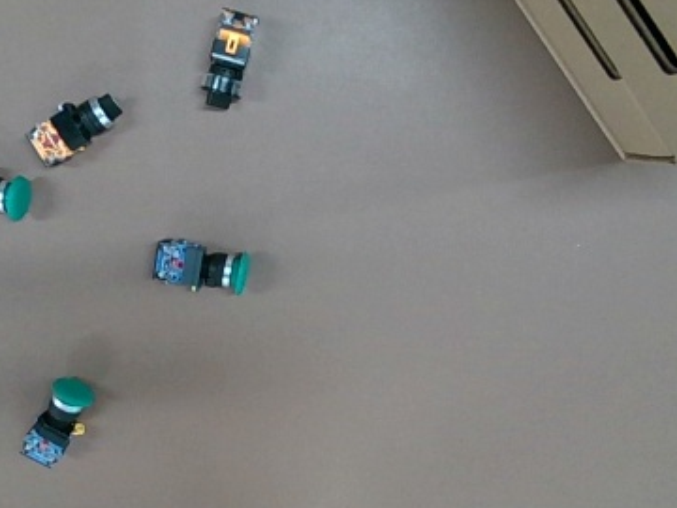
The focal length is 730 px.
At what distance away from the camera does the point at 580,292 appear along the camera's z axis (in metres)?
0.667

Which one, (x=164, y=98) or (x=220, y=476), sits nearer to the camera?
(x=164, y=98)

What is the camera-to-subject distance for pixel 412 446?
68.2 cm

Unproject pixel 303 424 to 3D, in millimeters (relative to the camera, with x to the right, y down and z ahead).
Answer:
(-33, 158, 669)

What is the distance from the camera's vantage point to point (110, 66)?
0.600m

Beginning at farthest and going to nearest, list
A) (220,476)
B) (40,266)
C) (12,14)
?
(220,476)
(40,266)
(12,14)

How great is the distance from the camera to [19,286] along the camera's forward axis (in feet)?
2.053

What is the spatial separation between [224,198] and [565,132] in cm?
29.5

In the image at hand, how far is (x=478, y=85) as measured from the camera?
0.629 meters

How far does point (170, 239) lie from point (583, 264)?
364 mm

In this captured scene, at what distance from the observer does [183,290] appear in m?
0.638

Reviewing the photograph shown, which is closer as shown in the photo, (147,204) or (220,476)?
(147,204)

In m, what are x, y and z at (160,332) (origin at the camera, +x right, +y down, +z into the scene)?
(-0.161, 0.071, 0.643)

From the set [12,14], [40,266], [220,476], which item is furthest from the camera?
[220,476]

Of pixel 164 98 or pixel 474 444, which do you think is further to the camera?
pixel 474 444

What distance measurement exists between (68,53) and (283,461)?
16.16 inches

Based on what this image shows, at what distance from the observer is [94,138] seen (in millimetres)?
607

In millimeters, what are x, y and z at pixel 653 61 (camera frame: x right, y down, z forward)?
(201, -124, 491)

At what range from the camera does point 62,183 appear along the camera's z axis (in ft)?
2.012

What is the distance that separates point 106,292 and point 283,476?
0.238 meters

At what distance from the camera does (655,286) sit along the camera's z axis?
26.45 inches

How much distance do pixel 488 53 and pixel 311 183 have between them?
18.2 cm

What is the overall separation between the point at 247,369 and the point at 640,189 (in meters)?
0.378
